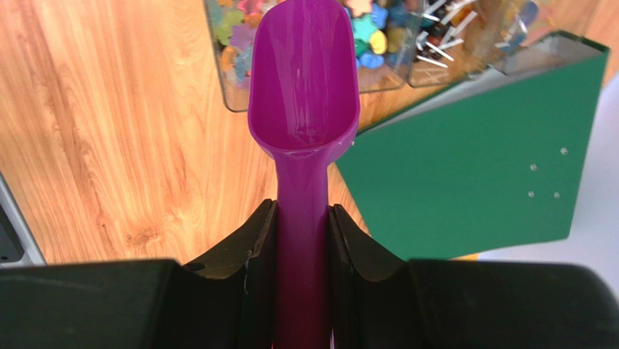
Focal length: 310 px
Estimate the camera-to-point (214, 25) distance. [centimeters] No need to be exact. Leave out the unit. 25
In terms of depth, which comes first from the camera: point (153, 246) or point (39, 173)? point (39, 173)
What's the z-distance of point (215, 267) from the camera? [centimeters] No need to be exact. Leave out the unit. 7
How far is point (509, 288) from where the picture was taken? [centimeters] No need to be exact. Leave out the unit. 3
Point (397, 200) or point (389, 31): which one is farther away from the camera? point (397, 200)
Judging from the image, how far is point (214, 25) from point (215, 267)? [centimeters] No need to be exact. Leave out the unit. 23
